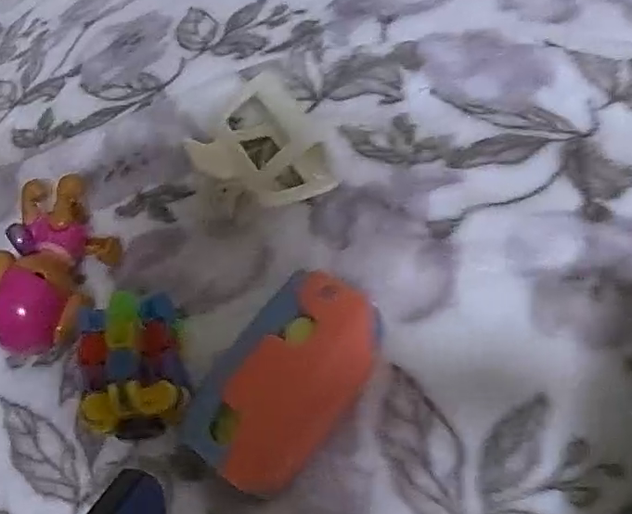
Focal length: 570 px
Please identify which of point (401, 342) and point (463, 509) is nearest the camera.
a. point (401, 342) b. point (463, 509)
Answer:
b.
Tell me which of point (555, 353) and point (167, 7) is more distant from the lens.
a. point (167, 7) b. point (555, 353)
Answer:
a.
How far is point (401, 342) from point (474, 398)?
a. 94 mm b. 54 mm c. 18 mm d. 31 mm
Answer:
d.
How far off is point (555, 353) from point (444, 332)?
a. 175 mm b. 38 mm c. 81 mm d. 17 mm
Answer:
b.
Guess how far point (444, 332) is from the lens.
a. 84 mm b. 184 mm
Answer:
b.
Give me the range from the camera to point (474, 398).
a. 116 mm b. 171 mm
Answer:
b.
what depth is point (492, 409) at
a. 36 mm b. 362 mm c. 77 mm d. 167 mm
Answer:
d.
